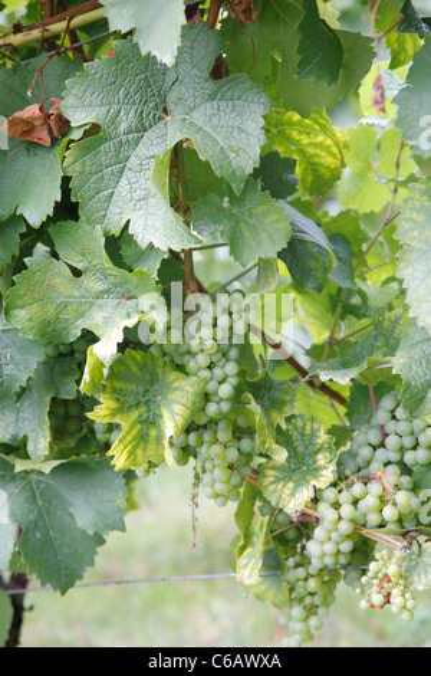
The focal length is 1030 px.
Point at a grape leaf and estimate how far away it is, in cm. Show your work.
Pixel: (154, 130)
Edges: (82, 213), (220, 43)
Size in pixels = √((220 - 82)² + (213 - 43)²) = 219 px
Actual size ≈ 14.9 cm
Depth = focal length · actual size / size in pixels = 1030 · 14.9 / 219 = 70.1 cm
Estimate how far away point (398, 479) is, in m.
0.73
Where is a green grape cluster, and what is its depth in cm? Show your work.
Pixel: (219, 409)
Edges: (214, 299), (223, 505)
Size in pixels = √((223 - 214)² + (505 - 299)²) = 206 px
Actual size ≈ 14.9 cm
Depth = focal length · actual size / size in pixels = 1030 · 14.9 / 206 = 74.5 cm
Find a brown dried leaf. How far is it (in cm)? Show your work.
Pixel: (38, 124)
Edges: (6, 128), (68, 120)
Size in pixels = √((68 - 6)² + (128 - 120)²) = 63 px
Actual size ≈ 4.4 cm
Depth = focal length · actual size / size in pixels = 1030 · 4.4 / 63 = 71.9 cm
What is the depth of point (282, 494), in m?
0.75
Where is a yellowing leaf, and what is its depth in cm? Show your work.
Pixel: (147, 407)
Edges: (132, 468), (158, 358)
Size in pixels = √((158 - 132)² + (468 - 358)²) = 113 px
Actual size ≈ 7.9 cm
Depth = focal length · actual size / size in pixels = 1030 · 7.9 / 113 = 72.0 cm
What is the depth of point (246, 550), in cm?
79.5
